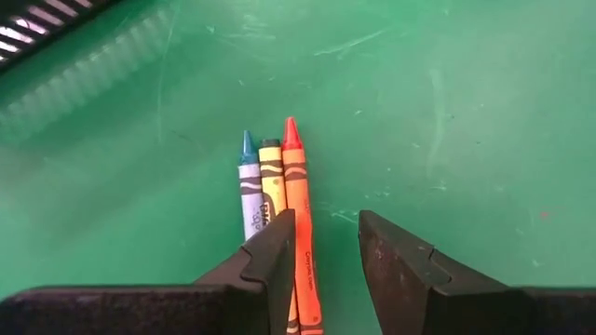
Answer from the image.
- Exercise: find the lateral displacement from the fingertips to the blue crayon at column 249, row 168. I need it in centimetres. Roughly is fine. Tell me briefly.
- Should be 3cm to the left.
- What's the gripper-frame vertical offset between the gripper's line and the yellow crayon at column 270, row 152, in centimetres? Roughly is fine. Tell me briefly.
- Around 2cm up, I think.
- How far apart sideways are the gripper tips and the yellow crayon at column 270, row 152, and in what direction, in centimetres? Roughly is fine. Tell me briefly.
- 2cm to the left, approximately.
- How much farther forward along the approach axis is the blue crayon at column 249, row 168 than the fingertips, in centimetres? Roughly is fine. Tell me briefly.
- 1cm forward.
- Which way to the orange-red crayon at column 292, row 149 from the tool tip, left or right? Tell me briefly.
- Going by the photo, left.
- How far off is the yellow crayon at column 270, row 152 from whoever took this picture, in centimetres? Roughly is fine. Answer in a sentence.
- It's about 11cm away.
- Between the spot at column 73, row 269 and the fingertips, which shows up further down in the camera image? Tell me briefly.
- In the camera image, the spot at column 73, row 269 appears further down.
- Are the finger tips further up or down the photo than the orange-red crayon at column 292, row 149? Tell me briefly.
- The finger tips are further down in the photo.
